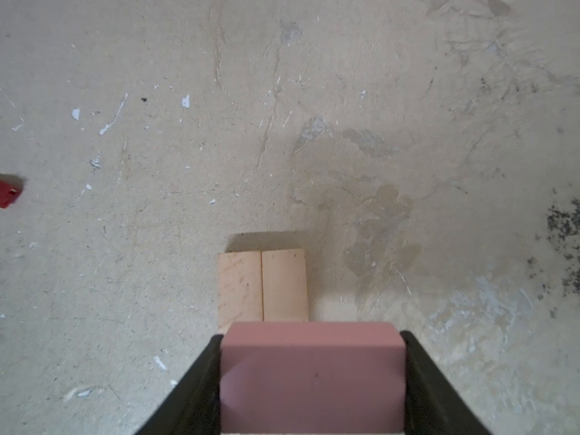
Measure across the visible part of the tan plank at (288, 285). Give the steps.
Actual size ≈ 2.4 cm
Edges: (262, 287), (306, 284)
Size in pixels = √((306 - 262)² + (287 - 284)²) = 44 px
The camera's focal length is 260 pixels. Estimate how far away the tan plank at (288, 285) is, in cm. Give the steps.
Depth = focal length × actual size / size in pixels = 260 × 2.4 / 44 = 14.2 cm
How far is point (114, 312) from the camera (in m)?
0.154
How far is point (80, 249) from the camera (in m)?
0.159
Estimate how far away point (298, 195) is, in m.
0.168
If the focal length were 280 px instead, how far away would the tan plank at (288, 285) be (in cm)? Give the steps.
Depth = focal length × actual size / size in pixels = 280 × 2.4 / 44 = 15.3 cm
